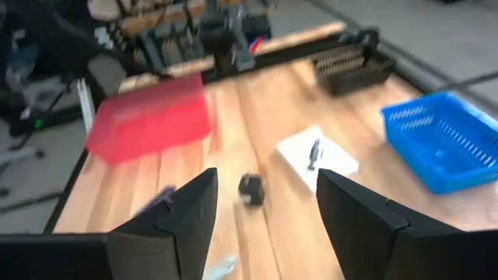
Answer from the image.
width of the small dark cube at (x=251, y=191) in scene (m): 0.035
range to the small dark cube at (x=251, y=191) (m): 0.366
